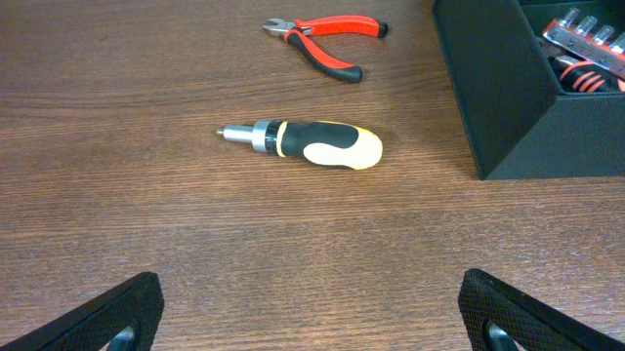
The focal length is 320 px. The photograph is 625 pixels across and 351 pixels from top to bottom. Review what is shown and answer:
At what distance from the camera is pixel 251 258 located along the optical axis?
0.195m

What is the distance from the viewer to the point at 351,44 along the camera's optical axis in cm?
28.1

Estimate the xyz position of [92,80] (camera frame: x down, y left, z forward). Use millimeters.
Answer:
(-85, 197, 278)

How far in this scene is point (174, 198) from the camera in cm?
21.8

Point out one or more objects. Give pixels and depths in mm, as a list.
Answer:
- stubby screwdriver (312, 145): 200 mm

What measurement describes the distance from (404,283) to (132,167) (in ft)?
0.672

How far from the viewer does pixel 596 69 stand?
0.687 ft

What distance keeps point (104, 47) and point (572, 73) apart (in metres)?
0.389

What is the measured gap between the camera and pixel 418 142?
0.228 meters

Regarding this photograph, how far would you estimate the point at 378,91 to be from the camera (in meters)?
0.253

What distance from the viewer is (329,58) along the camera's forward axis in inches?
10.05

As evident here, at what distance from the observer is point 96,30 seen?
31.3cm

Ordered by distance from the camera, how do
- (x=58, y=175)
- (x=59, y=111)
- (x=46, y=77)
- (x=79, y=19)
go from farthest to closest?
(x=79, y=19) → (x=46, y=77) → (x=59, y=111) → (x=58, y=175)

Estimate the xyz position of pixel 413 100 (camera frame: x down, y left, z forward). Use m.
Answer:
(-0.059, -0.078, 0.246)

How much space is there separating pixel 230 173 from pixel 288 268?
0.263ft

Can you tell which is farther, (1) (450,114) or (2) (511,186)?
(1) (450,114)

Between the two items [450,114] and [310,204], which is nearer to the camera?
[310,204]

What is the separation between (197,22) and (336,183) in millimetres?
223
